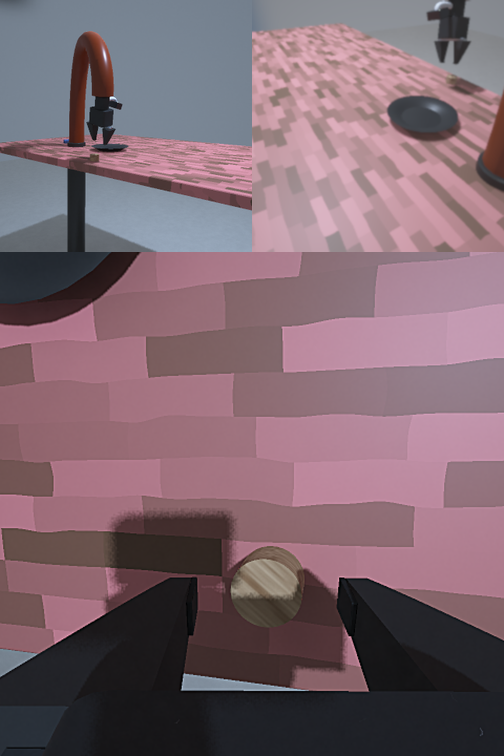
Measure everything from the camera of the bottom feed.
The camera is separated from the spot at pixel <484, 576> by 17.9 cm.
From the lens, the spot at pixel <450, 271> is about 16.2 cm away.
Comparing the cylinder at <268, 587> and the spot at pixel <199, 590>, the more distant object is the spot at pixel <199, 590>.
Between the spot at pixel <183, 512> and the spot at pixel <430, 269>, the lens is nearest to the spot at pixel <430, 269>.
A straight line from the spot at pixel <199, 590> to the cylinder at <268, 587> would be 4.8 cm long.
